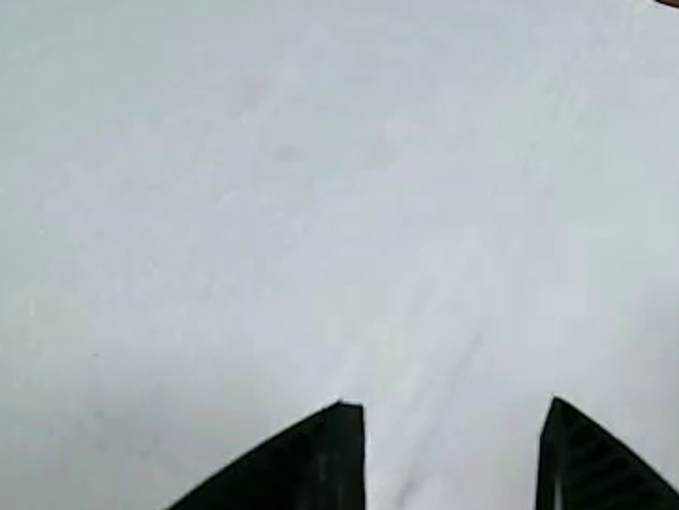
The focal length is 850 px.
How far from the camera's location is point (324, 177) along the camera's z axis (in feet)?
1.00

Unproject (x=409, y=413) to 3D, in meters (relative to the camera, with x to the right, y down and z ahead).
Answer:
(0.020, 0.045, 0.242)

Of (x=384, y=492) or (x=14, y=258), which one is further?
(x=14, y=258)

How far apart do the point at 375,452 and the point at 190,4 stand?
0.22 meters

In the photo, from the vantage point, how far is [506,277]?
0.914ft

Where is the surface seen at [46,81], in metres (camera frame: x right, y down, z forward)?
(-0.108, -0.064, 0.327)

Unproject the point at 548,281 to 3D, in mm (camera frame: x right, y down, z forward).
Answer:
(70, 9, 279)

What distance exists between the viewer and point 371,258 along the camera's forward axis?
0.919 ft

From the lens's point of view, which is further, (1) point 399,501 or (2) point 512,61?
(2) point 512,61

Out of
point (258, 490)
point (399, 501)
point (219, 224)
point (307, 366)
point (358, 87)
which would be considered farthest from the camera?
point (358, 87)

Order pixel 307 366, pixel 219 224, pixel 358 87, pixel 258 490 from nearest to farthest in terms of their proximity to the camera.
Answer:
pixel 258 490
pixel 307 366
pixel 219 224
pixel 358 87

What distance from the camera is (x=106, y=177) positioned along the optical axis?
0.30 meters

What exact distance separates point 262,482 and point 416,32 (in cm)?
28.8

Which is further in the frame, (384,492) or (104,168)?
(104,168)

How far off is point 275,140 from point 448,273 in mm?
85

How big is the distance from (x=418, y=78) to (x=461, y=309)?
4.68 inches

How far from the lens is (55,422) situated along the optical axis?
0.765 ft

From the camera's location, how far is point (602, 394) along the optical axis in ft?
0.82

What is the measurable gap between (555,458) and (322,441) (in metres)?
0.03

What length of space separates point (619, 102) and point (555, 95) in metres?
0.03

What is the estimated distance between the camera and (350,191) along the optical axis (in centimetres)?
30.1

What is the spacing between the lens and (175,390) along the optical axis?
0.24 m

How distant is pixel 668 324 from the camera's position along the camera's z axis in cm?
27.0
